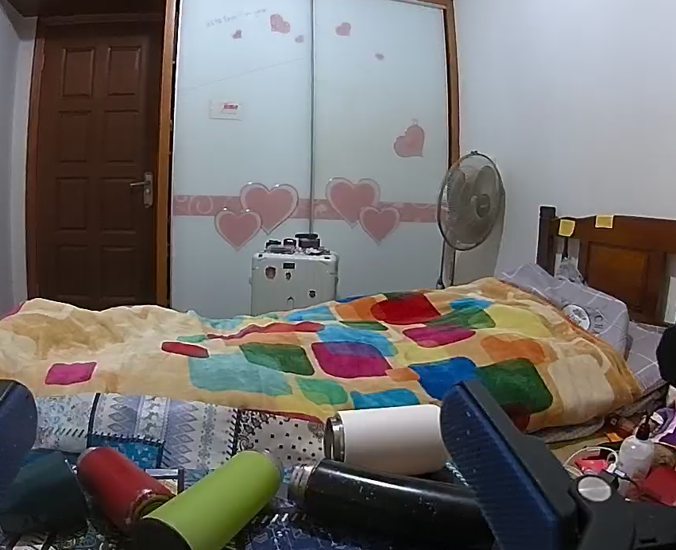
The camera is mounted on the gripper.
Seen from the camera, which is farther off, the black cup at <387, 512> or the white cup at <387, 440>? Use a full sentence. In this photo, of the black cup at <387, 512> and the white cup at <387, 440>, the more distant one is the white cup.
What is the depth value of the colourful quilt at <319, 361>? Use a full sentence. Looking through the camera, the colourful quilt at <319, 361> is about 102.7 cm away.
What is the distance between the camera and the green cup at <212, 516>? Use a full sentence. As far as I can tell, the green cup at <212, 516> is 37.2 cm from the camera.
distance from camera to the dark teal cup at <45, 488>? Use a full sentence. Along the camera's viewing axis, the dark teal cup at <45, 488> is 35.6 cm out.
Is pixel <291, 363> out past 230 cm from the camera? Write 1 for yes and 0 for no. 0
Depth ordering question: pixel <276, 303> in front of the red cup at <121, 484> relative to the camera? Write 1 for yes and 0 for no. 0
